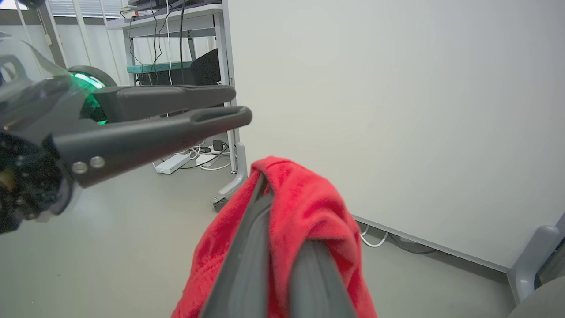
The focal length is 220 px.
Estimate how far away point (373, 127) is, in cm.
61.2
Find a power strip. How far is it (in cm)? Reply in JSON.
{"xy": [175, 164], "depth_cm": 123.4}
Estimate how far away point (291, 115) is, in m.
0.74
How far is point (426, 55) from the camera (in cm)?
48.2
